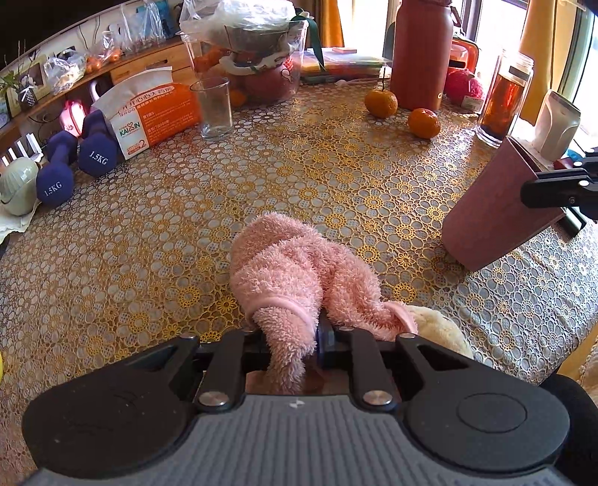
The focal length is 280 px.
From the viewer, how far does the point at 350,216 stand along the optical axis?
0.270m

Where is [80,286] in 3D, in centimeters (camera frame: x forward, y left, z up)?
(22.2, 22.0, -3.8)

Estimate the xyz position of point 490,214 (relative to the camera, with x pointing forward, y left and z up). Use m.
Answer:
(0.174, -0.147, 0.026)

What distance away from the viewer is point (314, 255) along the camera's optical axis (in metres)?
0.159

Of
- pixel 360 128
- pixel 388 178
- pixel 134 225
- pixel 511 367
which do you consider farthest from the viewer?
pixel 360 128

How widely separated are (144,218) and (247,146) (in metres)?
0.164

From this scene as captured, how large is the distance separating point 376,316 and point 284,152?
262 mm

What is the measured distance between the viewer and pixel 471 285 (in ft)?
0.718

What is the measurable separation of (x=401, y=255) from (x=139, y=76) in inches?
16.35

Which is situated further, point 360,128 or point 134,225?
point 360,128

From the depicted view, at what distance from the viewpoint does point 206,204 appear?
28.5cm

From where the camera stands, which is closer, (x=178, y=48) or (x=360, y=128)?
(x=360, y=128)

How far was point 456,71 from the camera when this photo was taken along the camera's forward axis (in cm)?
44.9

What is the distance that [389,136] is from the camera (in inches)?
14.54

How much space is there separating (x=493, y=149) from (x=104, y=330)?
592mm

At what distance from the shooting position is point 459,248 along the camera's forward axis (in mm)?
216

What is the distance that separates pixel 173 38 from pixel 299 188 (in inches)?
63.93

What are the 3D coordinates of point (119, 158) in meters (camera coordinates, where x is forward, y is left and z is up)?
(0.342, 0.263, 0.135)

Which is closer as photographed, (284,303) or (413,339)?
(413,339)

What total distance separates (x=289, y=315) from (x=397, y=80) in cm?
48.3

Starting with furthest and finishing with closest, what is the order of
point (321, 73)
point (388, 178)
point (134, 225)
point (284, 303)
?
point (321, 73) → point (388, 178) → point (134, 225) → point (284, 303)

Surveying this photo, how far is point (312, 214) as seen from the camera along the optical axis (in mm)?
272

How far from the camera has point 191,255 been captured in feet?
0.800
